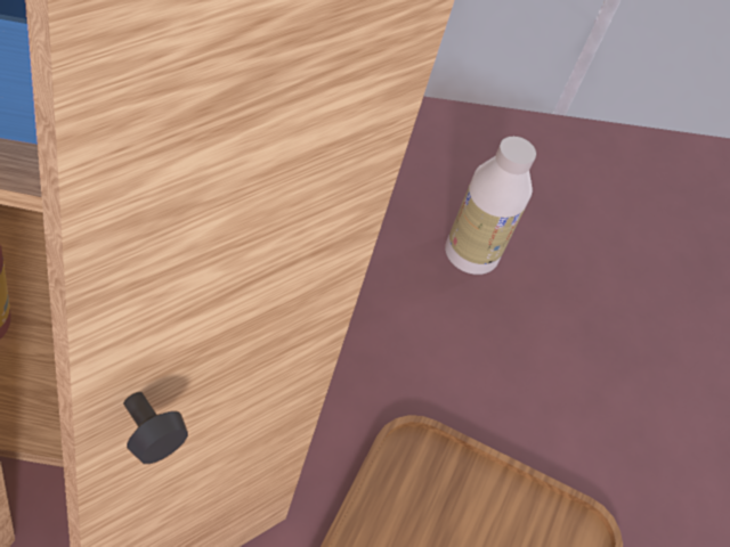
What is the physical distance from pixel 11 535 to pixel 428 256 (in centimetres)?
42.2

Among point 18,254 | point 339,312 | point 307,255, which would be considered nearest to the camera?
point 307,255

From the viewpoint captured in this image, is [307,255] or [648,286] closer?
[307,255]

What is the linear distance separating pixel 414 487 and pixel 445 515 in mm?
31

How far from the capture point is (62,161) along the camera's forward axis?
32.3 centimetres

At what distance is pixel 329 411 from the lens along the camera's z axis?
0.832 meters

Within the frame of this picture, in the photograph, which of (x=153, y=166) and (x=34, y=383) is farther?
(x=34, y=383)

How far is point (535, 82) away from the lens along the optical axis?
8.134 feet

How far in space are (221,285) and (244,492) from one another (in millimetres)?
261

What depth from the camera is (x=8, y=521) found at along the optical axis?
69.2cm

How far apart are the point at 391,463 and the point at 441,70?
5.744ft

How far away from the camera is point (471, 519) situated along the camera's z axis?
79.7cm

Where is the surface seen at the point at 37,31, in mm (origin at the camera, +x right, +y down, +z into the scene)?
(-90, -67, 289)

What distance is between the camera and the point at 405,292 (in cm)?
91.6

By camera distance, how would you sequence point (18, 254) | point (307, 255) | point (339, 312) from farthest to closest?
1. point (18, 254)
2. point (339, 312)
3. point (307, 255)

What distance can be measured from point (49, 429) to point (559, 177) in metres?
0.542

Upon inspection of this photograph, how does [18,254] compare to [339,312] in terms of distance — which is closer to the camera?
[339,312]

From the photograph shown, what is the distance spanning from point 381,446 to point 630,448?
211 millimetres

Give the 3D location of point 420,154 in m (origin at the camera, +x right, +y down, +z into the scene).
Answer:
(0.054, -0.115, 1.018)

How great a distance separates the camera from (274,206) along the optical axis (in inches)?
16.64

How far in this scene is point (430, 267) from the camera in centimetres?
93.8

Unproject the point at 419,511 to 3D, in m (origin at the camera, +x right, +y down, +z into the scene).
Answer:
(0.041, 0.179, 0.793)

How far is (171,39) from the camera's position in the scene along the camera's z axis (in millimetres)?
312
